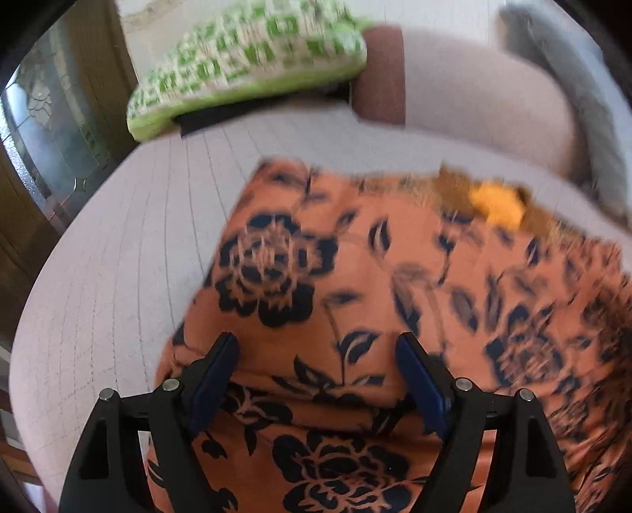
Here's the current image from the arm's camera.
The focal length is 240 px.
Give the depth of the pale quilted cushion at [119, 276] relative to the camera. 19.2 cm
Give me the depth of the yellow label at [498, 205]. 17.9 cm
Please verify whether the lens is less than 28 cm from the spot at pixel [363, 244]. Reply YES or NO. YES
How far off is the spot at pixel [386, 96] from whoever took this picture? 33.2 cm
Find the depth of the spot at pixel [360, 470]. 8.0 cm
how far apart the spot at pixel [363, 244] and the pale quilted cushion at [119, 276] 24.1 cm
